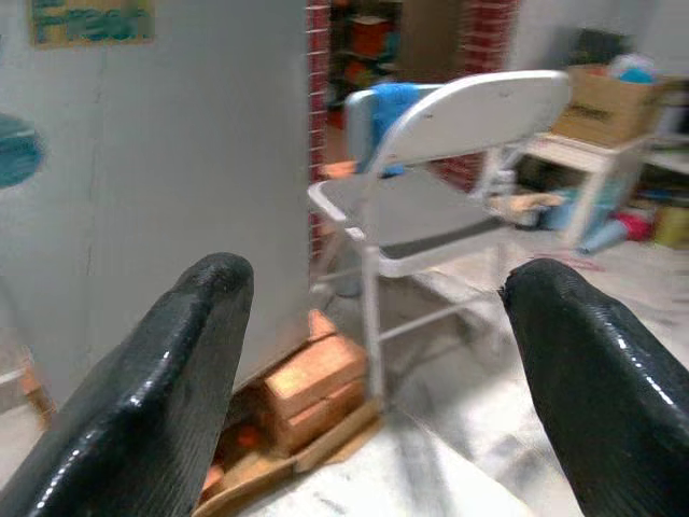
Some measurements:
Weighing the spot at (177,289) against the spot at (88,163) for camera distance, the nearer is the spot at (177,289).
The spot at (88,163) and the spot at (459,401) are 0.915 meters apart.
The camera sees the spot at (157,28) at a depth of 0.460 meters.
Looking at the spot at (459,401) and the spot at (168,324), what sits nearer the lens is the spot at (168,324).
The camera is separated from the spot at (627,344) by 0.066 meters.
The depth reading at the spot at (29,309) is 0.475 meters.
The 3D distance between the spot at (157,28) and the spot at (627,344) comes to 0.524 meters.
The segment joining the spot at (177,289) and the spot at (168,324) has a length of 0.013 meters.
